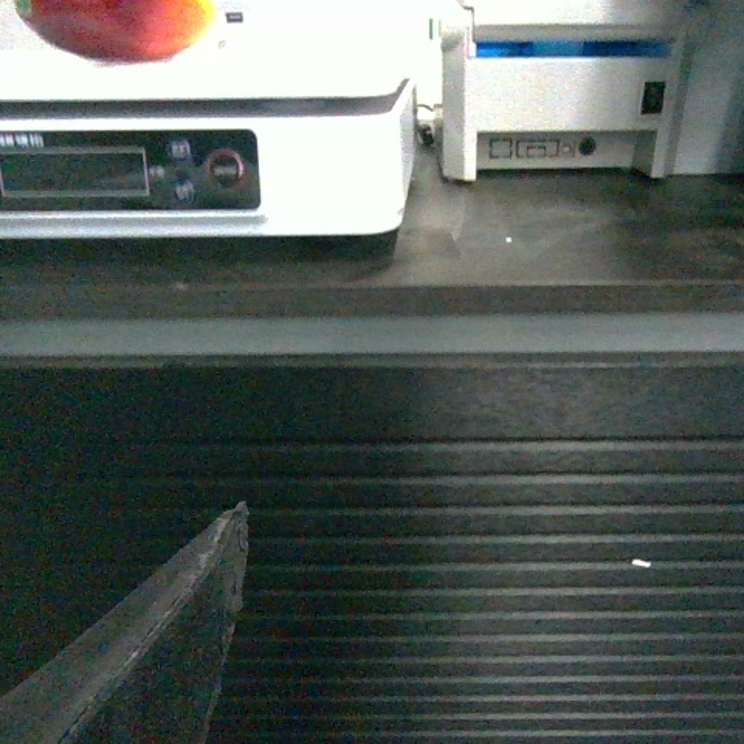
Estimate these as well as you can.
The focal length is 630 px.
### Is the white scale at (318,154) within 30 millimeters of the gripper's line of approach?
No.

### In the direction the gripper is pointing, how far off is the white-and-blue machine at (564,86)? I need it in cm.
Approximately 40.7 centimeters.

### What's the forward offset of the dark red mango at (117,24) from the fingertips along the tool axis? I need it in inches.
Approximately 12.2 inches.

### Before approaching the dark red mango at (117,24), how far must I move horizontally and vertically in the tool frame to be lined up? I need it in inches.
Left: 7.4 inches / up: 2.7 inches.

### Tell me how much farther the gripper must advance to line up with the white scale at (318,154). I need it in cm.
Approximately 22.2 centimeters.

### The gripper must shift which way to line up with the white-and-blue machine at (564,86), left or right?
Right.

